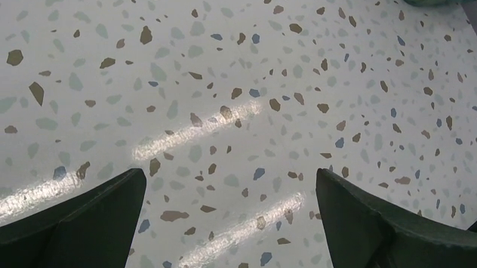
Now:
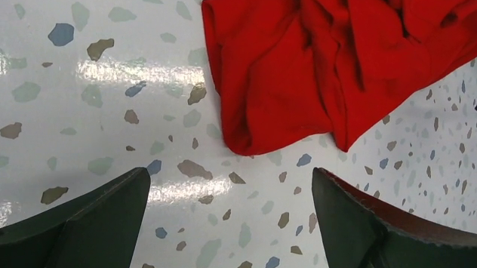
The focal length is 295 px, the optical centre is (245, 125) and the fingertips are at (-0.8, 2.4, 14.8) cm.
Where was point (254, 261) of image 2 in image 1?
[249, 261]
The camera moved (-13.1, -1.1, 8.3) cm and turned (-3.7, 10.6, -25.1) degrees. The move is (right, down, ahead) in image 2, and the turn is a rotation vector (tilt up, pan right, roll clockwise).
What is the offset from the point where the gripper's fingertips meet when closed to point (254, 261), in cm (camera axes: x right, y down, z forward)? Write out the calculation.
Match in image 1: (249, 261)
Lens distortion: small
Corrected for the turn = (249, 261) rotated by (3.7, -10.6, 25.1) degrees = (141, 220)
Disparity in x = 141 − 254 = -113 px
Pixels from centre = 141 − 245 = -104 px
Depth = (focal length × move right − pixels from centre × move ahead) ÷ disparity = (295 × (-13.1) − (-104) × 8.3) ÷ (-113) = (-3864.5 − (-863.2)) ÷ (-113) = -3001.3 ÷ (-113) = 26.6 cm
Right of the camera = (x − centre x) × depth ÷ focal length = (254 − 245) × 26.6 ÷ 295 = 0.8 cm
Down from the camera = (y − centre y) × depth ÷ focal length = (261 − 125) × 26.6 ÷ 295 = 12.3 cm
Offset = (right, down, depth) − fingertips = (0.8, 12.3, 26.6) − (-0.8, 2.4, 14.8) = (1.6, 9.9, 11.8) cm
Between the fingers? no
